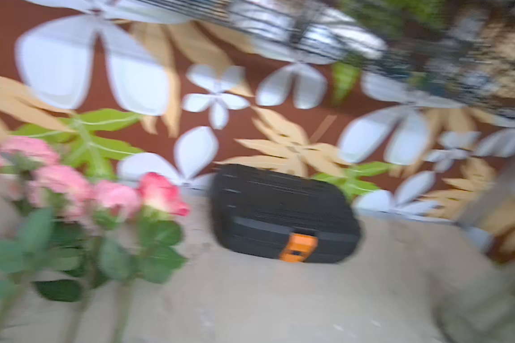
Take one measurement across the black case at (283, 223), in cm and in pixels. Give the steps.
True span ≈ 14.3 cm
Edge pixels: (276, 258), (293, 175)
Apparent span = √((293 - 276)² + (258 - 175)²) = 85 px
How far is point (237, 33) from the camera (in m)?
0.401
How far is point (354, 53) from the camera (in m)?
0.293
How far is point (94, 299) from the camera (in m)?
0.349
